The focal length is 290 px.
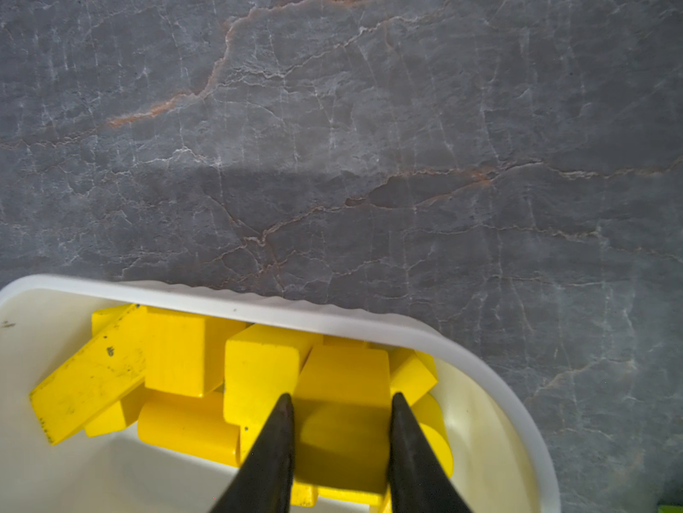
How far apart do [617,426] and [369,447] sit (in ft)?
0.448

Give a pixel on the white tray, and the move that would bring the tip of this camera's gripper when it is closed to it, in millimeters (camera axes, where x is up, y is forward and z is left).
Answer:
[235,304], offset (33, 6, 37)

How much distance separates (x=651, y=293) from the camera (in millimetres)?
134

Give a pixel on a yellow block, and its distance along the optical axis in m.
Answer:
(342, 386), 0.090 m

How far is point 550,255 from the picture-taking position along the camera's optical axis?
0.464 feet

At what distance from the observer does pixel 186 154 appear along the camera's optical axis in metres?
0.177

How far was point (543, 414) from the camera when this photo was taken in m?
0.145

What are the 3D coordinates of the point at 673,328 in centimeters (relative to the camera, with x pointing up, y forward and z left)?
(-3.0, 13.3, -15.0)

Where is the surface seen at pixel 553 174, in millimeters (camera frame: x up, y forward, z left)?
(37, 140, -102)

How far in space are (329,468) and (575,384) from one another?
0.130 metres

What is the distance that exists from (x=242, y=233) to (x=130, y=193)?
8.5cm

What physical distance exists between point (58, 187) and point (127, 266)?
0.078m

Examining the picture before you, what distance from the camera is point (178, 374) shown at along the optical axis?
11.8cm

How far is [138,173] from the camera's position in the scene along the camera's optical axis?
18.5cm

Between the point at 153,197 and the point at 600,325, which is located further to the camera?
the point at 153,197

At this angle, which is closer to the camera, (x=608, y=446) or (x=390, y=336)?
(x=390, y=336)

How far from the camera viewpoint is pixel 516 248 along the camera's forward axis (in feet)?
0.473

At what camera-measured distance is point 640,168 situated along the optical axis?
0.436ft

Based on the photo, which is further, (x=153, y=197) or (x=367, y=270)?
(x=153, y=197)
